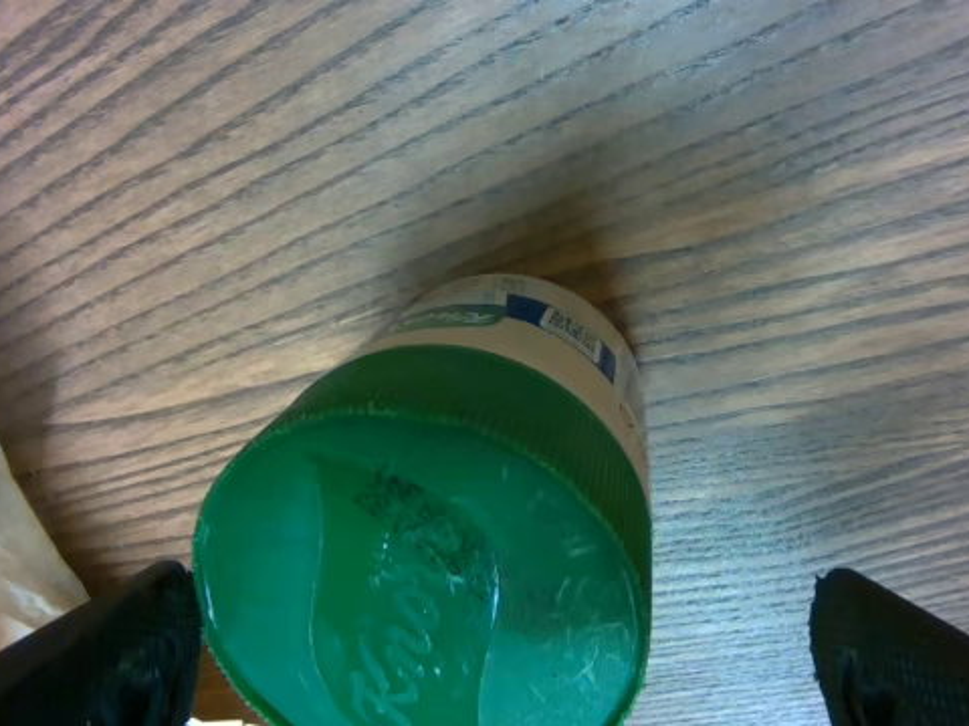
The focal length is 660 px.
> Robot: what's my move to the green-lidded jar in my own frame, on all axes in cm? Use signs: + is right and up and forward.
[-1.2, 1.6, -0.3]
